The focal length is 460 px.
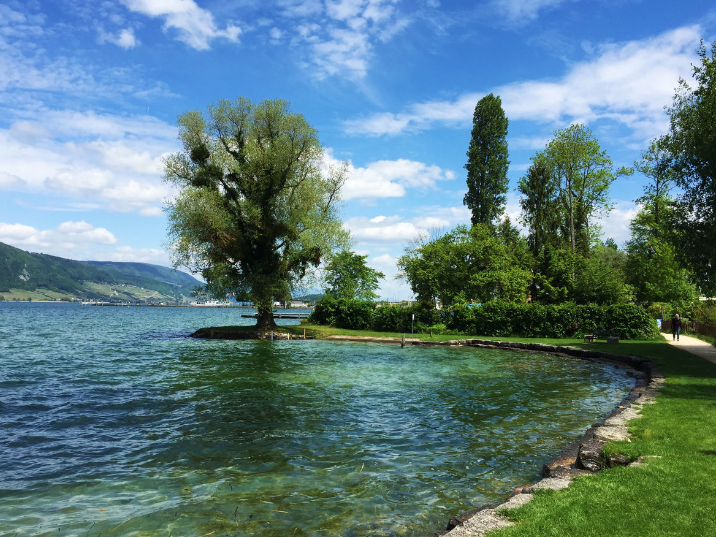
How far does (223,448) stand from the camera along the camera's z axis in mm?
10564

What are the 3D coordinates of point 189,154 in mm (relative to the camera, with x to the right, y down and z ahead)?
(-15146, -10176, 40952)

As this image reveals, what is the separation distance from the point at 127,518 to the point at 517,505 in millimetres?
5918

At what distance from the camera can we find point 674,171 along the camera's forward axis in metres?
22.4

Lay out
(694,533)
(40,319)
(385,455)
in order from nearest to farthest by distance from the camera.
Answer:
(694,533) < (385,455) < (40,319)

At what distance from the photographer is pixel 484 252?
44441 millimetres

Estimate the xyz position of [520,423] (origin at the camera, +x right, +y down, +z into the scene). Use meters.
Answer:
(4.51, 4.30, 12.70)

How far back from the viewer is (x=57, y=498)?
25.8 ft

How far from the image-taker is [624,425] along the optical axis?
10.2m

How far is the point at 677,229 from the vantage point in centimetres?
2216

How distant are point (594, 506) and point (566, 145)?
51608mm

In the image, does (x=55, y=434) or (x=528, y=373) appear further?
(x=528, y=373)

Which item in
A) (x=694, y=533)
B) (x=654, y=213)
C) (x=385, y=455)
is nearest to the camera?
(x=694, y=533)

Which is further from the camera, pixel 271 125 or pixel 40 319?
pixel 40 319

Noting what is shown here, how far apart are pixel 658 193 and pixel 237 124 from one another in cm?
4392

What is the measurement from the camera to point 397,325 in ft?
145

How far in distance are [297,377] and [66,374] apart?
11.2 m

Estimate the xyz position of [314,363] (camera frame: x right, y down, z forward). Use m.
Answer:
(-2.55, 5.48, 26.29)

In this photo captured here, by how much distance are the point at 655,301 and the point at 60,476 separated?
166 feet

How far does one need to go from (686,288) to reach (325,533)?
163 feet

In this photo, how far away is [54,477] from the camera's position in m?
8.82

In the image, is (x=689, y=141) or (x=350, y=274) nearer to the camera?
(x=689, y=141)

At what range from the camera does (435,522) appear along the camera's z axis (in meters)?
6.89
